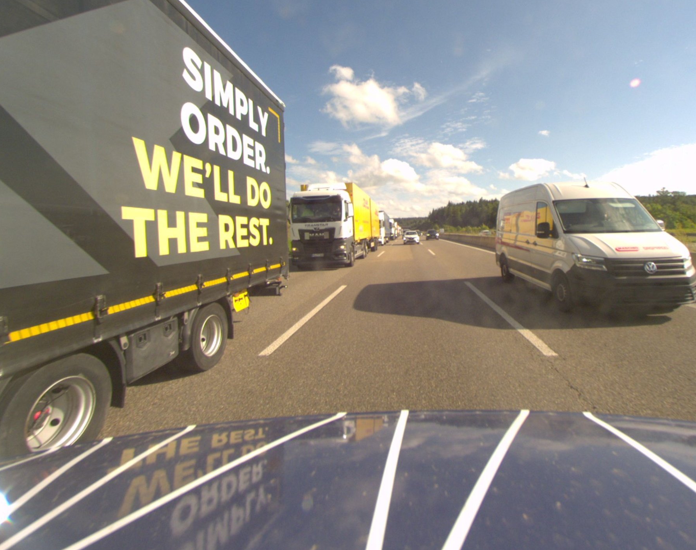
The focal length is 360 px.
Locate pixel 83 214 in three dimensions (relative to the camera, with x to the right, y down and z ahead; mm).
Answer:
(-1788, -438, 2758)

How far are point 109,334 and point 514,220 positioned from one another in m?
8.37

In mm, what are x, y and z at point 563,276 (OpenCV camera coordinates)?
(4124, 60, 6264)

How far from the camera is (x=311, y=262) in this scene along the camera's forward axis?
15.7 metres

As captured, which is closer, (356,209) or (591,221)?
(591,221)

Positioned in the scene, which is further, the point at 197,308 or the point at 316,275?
the point at 316,275

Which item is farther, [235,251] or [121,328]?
[235,251]

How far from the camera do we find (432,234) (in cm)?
5433

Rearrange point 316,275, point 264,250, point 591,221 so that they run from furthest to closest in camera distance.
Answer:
1. point 316,275
2. point 591,221
3. point 264,250

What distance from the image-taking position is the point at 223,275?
4.58 metres

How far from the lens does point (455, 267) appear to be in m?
14.8

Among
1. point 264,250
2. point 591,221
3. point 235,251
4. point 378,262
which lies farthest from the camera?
point 378,262

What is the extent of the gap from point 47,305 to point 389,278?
35.1ft

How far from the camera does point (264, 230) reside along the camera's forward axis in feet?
19.2

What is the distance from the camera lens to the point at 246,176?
17.1 feet

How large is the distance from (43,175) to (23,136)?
0.77 feet

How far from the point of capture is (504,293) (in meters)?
8.68

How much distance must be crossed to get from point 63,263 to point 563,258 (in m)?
6.99

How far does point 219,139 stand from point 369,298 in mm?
5661

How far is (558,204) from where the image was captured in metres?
7.39

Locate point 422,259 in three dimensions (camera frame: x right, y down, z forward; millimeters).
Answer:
(4250, -852, 19425)

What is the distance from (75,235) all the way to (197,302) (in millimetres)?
1531

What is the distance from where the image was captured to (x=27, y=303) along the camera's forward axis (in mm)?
2432
